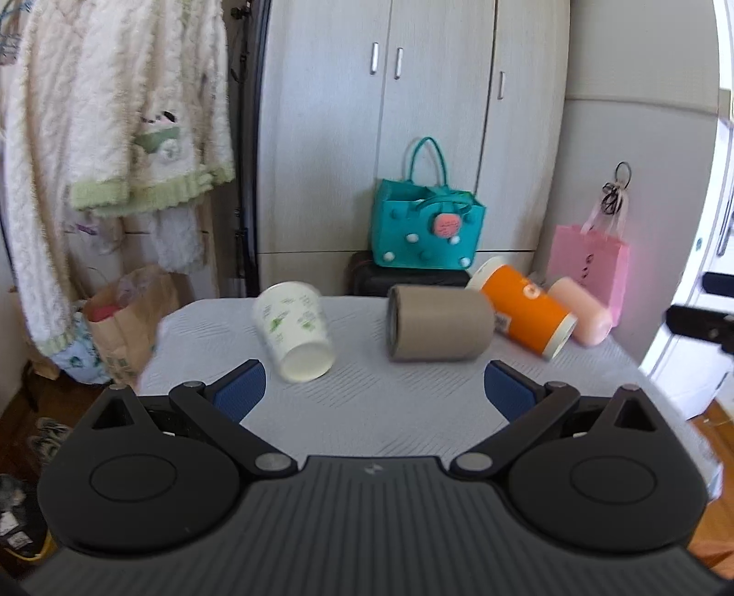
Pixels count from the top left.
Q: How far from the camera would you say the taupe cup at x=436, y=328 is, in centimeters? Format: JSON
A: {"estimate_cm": 32.0}
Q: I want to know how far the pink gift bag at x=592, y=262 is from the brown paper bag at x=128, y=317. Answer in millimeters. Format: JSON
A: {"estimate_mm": 1350}
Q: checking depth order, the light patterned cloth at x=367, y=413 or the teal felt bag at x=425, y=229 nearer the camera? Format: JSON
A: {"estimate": "light patterned cloth"}
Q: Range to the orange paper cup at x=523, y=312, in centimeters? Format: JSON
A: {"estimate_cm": 37.1}
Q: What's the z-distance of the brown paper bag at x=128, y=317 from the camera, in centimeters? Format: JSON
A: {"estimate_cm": 74.0}
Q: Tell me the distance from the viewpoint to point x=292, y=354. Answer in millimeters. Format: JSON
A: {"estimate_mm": 287}
